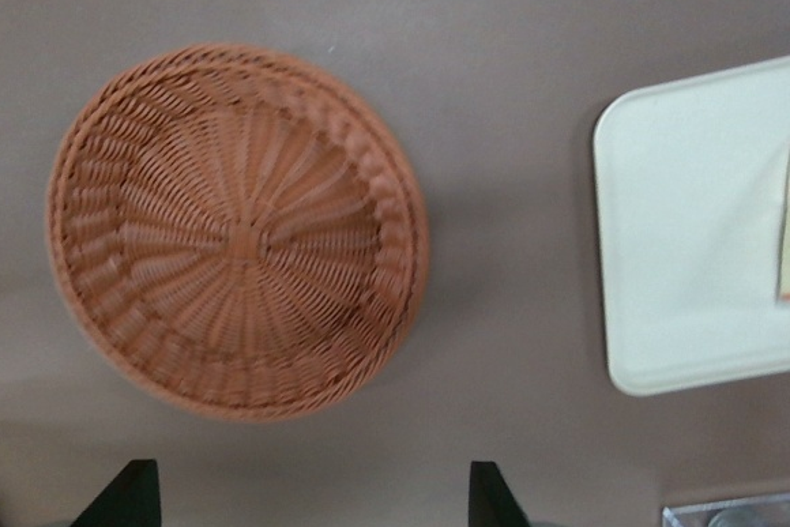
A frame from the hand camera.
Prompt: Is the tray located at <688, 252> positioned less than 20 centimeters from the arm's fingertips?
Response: no

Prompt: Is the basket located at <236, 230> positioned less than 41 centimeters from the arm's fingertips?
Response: yes

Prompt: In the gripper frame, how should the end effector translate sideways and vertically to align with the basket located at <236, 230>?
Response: left: 8.6 centimeters and up: 6.3 centimeters

